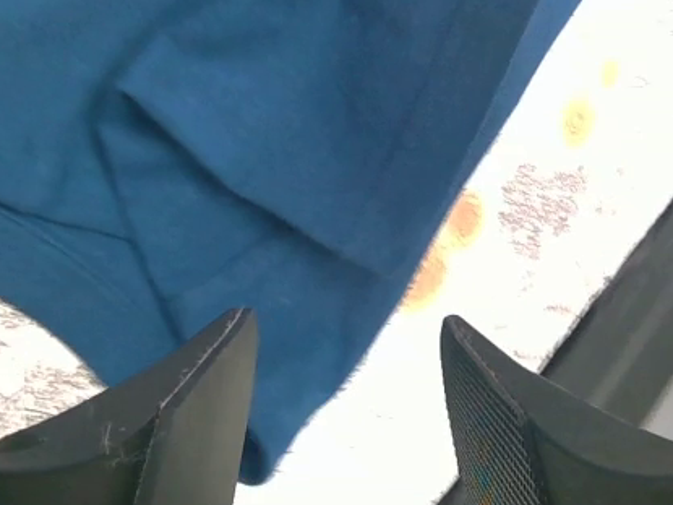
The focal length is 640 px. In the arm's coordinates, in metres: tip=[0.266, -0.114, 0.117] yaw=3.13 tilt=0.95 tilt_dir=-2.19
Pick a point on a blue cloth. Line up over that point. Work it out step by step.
Blue cloth: at (161, 90)
Spot straight below the gripper: (173, 266)
Error right in the image: about -0.006 m
Error up in the image: about 0.061 m
Image right, in the arm's axes = (cos(yaw), sin(yaw)) = (cos(3.13), sin(3.13)) = (-1.000, 0.012)
Image up, in the arm's axes = (-sin(yaw), cos(yaw)) = (-0.012, -1.000)
Move = error right * image right + error up * image up = -0.006 * (-1.000, 0.012) + 0.061 * (-0.012, -1.000) = (0.005, -0.061) m
Target = tip + move = (0.266, -0.114) + (0.005, -0.061) = (0.271, -0.175) m
Distance to move = sqrt(0.005^2 + (-0.061)^2) = 0.061 m
Already lined up (within 0.02 m)? 0.061 >= 0.02, so no
